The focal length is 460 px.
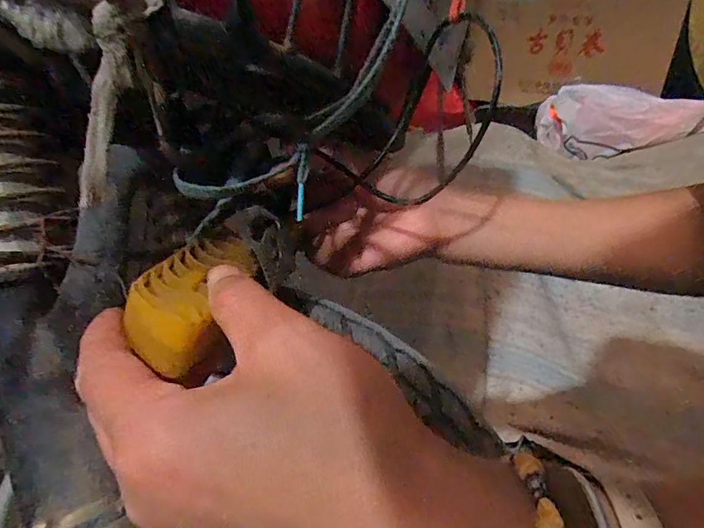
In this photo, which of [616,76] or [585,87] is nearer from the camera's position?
[585,87]

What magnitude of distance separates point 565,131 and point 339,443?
1009mm

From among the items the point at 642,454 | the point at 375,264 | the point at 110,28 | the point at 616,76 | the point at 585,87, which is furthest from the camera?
the point at 616,76

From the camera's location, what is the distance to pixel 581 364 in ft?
2.653

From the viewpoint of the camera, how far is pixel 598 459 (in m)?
0.800

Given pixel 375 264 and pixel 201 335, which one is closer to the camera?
pixel 201 335

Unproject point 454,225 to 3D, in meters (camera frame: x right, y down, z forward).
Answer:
(0.066, -0.025, 0.293)

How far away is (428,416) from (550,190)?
2.540 ft

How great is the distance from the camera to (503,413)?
86.5 cm

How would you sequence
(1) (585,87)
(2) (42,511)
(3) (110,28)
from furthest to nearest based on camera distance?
(1) (585,87)
(2) (42,511)
(3) (110,28)

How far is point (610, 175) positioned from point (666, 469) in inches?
20.48

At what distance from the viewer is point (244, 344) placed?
143mm

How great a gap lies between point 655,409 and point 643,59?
0.798 meters

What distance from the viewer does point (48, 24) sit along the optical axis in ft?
0.589

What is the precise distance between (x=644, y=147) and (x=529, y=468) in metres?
1.003

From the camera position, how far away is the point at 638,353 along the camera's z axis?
771mm

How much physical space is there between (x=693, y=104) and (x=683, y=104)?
1.7 centimetres

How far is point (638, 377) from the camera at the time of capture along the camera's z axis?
2.528 feet

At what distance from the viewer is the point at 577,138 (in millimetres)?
955

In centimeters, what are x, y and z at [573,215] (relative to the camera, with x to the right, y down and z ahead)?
(14.7, -3.2, 29.8)

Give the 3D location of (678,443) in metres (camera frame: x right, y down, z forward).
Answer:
(0.534, 0.293, 0.738)

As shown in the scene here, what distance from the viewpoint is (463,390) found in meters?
0.875

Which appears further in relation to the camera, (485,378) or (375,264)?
(485,378)
